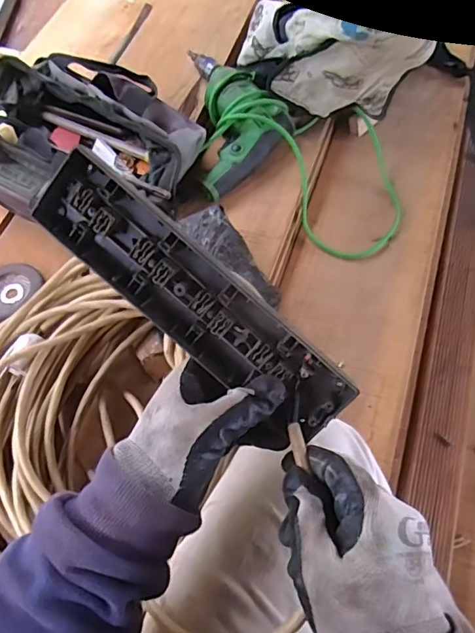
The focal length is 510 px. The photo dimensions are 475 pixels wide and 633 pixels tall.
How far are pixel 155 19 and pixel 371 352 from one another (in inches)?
30.18

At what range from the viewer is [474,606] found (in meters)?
0.63

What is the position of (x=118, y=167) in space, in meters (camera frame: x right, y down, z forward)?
(-0.166, -0.208, 0.705)

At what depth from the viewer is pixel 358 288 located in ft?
2.33

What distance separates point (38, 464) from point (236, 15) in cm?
87.7

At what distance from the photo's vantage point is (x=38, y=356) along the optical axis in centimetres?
53.3

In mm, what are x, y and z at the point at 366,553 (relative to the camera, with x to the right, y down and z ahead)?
(69, 127, 272)

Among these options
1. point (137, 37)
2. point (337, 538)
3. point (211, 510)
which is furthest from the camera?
point (137, 37)

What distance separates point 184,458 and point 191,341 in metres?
0.08

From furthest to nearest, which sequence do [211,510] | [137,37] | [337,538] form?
[137,37] → [211,510] → [337,538]

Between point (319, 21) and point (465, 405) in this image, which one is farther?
point (465, 405)

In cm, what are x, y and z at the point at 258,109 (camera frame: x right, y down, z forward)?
(3.1, -31.2, 76.5)

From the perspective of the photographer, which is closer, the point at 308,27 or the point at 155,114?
the point at 308,27

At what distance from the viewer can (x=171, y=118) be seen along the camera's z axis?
728 millimetres

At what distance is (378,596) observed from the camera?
26.1cm

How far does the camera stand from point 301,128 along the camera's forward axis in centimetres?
82.5

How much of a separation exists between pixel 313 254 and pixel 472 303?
280mm

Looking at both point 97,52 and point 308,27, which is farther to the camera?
point 97,52

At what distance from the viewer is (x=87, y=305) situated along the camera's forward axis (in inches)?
22.23

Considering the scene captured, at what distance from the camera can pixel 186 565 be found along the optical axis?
41.2 cm

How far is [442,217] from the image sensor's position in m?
0.78

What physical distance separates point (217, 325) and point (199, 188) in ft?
1.49

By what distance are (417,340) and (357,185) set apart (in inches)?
11.22
